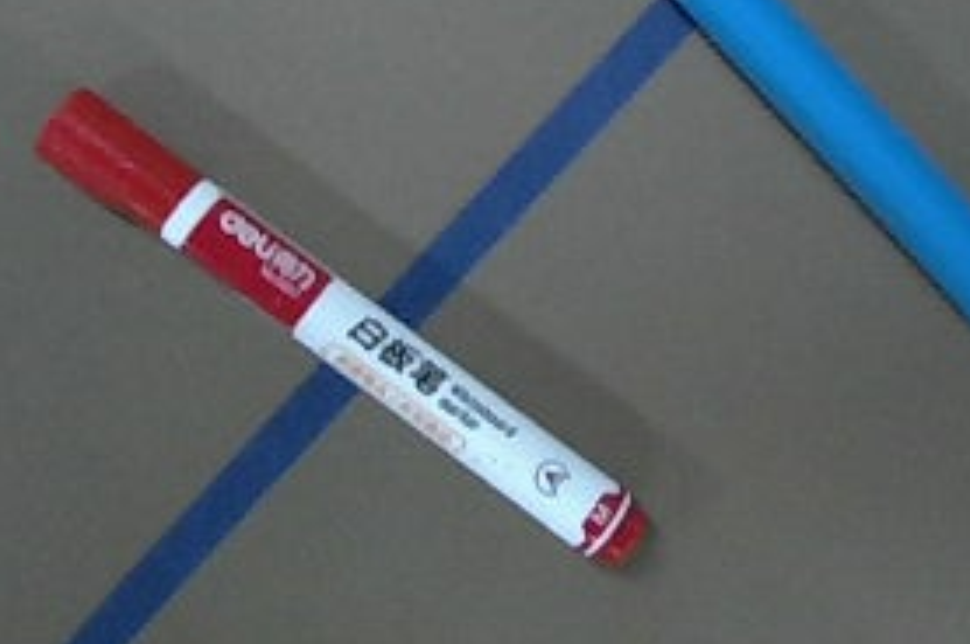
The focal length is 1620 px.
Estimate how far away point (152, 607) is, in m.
0.334
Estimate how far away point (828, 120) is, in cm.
31.2
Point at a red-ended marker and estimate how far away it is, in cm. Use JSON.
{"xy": [89, 138], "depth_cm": 31.1}
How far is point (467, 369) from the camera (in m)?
0.327
